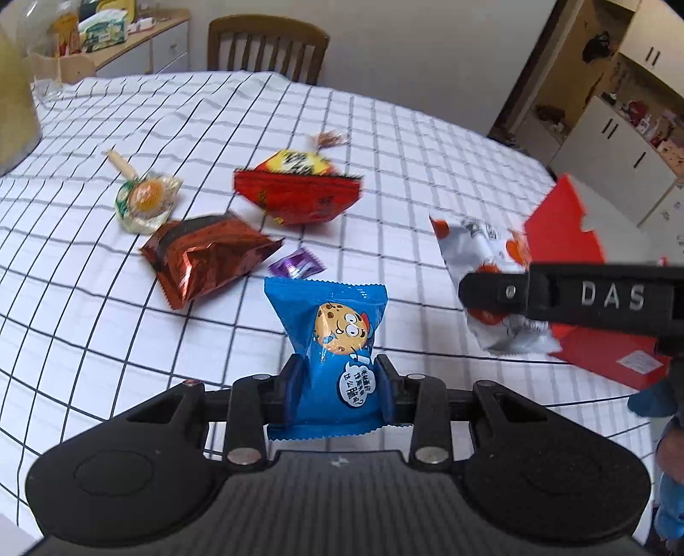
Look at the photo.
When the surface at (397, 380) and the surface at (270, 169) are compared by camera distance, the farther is the surface at (270, 169).
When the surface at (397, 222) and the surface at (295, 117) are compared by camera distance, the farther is the surface at (295, 117).
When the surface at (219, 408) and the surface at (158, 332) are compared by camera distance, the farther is the surface at (158, 332).
